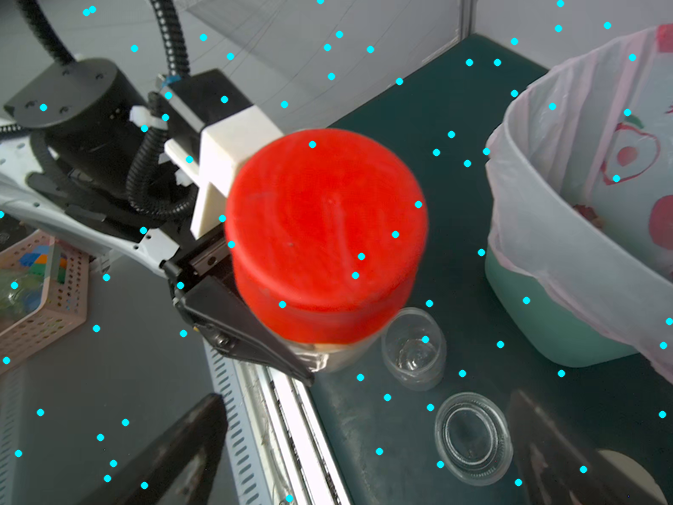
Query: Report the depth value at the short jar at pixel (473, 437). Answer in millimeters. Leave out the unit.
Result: 344
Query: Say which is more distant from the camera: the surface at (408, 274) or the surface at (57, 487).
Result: surface at (57, 487)
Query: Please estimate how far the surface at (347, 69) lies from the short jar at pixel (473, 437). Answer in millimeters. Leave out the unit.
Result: 717
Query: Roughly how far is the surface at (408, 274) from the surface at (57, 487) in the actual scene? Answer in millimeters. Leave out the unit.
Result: 660
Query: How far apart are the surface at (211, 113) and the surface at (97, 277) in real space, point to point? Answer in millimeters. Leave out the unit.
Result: 704
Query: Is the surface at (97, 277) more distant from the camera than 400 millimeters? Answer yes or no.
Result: Yes.
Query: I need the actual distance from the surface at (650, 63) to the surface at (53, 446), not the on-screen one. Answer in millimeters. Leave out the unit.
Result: 896
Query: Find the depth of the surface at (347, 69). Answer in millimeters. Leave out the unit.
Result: 675
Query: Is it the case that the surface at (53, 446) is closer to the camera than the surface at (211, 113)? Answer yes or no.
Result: No.
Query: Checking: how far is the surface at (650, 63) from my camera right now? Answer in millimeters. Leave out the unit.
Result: 227
